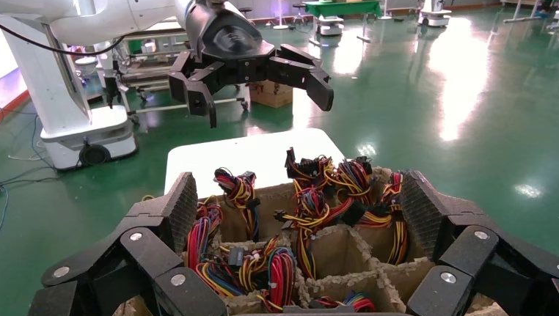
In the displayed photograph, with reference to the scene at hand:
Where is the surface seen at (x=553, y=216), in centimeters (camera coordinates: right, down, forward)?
(162.0, 34.8, 188.1)

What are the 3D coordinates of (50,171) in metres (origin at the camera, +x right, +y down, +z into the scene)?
(-1.750, 0.107, 2.404)

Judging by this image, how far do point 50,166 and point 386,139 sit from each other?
106.44 inches

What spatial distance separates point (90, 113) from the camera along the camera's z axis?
2.366 meters

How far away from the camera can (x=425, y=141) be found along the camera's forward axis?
2.648 metres

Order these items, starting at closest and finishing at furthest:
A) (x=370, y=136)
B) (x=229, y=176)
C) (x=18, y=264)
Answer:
1. (x=229, y=176)
2. (x=18, y=264)
3. (x=370, y=136)

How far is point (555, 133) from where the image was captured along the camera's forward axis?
8.908 ft

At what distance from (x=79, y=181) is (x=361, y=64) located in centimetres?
363.3

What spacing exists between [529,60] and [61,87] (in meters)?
5.426

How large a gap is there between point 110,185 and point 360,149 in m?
1.903

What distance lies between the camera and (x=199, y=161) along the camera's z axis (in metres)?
1.067

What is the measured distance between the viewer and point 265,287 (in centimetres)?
39.0

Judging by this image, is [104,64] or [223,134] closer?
[104,64]

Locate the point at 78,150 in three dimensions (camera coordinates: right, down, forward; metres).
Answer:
(-1.480, -0.054, 2.333)

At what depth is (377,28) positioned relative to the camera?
20.483ft

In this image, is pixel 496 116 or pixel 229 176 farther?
pixel 496 116

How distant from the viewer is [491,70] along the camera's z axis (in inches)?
160.68

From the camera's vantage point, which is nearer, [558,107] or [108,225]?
[108,225]

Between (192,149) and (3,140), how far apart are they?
2854 mm

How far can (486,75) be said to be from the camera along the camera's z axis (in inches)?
155.50

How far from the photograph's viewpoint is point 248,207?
42.7 centimetres

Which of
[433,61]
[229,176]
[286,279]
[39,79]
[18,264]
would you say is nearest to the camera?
[286,279]

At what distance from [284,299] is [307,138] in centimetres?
88.6
